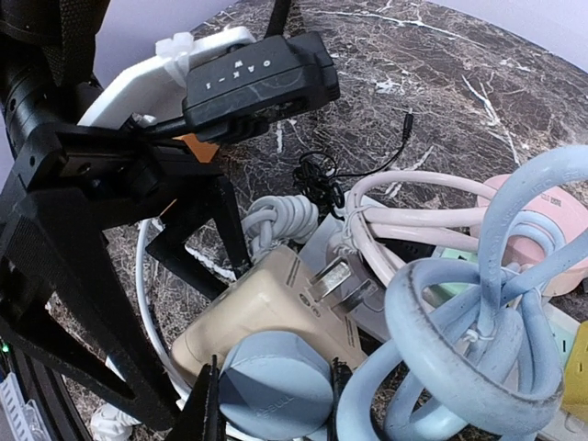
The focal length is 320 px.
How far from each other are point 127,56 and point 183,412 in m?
0.608

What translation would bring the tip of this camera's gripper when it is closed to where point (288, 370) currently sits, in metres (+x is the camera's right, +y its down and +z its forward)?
(0.000, -0.011, -0.014)

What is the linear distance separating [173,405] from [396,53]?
0.401 metres

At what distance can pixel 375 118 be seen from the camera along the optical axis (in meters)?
0.291

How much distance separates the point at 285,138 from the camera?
0.999 feet

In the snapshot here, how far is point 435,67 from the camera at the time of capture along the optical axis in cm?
30.9

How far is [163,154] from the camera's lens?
125mm

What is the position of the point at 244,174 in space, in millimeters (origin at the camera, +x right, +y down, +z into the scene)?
(-38, -44, 295)

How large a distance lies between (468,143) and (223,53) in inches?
9.90

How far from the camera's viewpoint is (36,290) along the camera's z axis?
0.071 meters

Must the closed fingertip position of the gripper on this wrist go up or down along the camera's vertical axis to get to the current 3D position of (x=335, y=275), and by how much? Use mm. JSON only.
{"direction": "up", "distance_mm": 29}

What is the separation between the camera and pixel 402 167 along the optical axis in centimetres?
25.9

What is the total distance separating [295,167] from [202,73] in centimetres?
20.0

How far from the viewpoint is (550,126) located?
23.9 cm

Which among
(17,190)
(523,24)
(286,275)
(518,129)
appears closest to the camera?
(17,190)

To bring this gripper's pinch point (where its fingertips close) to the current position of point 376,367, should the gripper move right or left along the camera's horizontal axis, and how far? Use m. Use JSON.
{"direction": "right", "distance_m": 0.022}

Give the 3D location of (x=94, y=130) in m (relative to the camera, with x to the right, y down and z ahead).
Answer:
(-0.064, -0.031, 0.090)

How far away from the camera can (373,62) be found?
333 millimetres

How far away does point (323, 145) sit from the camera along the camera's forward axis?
11.37 inches

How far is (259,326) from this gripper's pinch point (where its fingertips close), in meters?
0.020

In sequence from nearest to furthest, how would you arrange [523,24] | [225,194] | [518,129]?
1. [225,194]
2. [518,129]
3. [523,24]

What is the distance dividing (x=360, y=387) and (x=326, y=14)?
1.644ft

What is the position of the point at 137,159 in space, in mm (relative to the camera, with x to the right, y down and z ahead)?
(-59, -25, 115)

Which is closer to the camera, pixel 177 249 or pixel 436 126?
pixel 177 249

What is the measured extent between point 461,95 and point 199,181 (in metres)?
0.288

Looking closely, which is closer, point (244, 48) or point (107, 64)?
point (244, 48)

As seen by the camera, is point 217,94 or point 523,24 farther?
point 523,24
